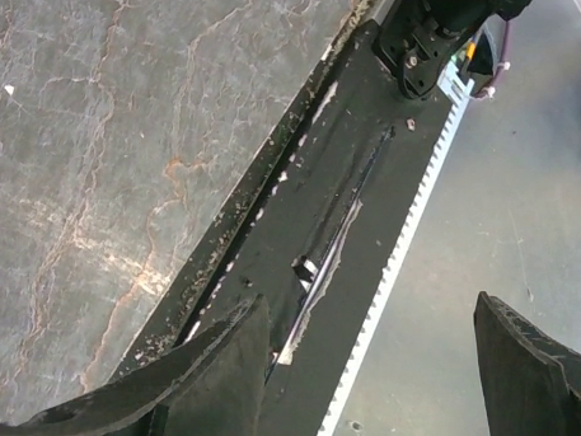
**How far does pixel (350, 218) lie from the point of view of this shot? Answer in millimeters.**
411 millimeters

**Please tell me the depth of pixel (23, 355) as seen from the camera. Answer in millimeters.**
287 millimeters

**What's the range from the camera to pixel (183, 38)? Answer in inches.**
14.2 inches

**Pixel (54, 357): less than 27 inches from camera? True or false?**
true

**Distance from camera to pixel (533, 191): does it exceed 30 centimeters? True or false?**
true

